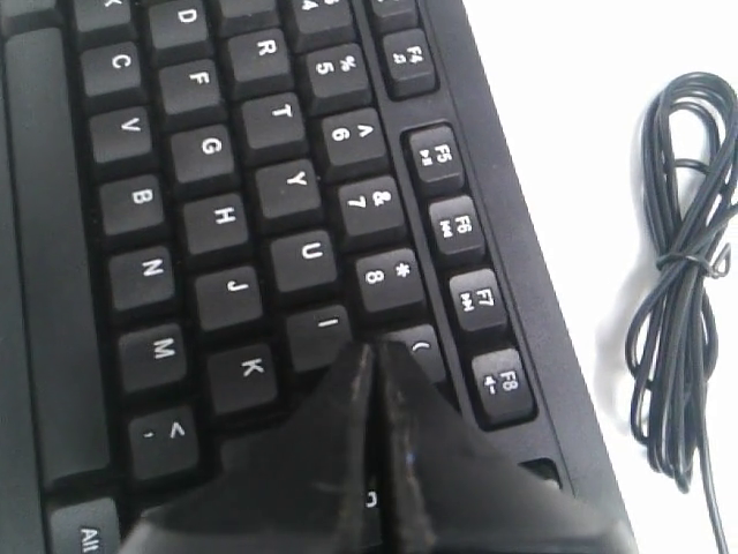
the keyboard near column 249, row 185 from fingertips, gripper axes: left by 3 centimetres, up by 4 centimetres, forward by 4 centimetres
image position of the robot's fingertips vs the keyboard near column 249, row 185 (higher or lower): lower
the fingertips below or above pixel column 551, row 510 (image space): above
